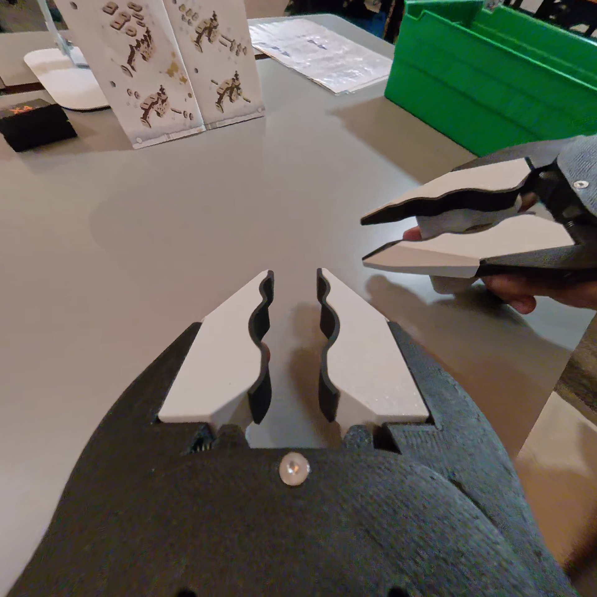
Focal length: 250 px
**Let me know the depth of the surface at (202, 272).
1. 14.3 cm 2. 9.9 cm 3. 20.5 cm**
3

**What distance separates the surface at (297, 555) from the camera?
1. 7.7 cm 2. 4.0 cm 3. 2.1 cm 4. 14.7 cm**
2

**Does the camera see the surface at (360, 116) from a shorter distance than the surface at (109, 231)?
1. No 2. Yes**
1

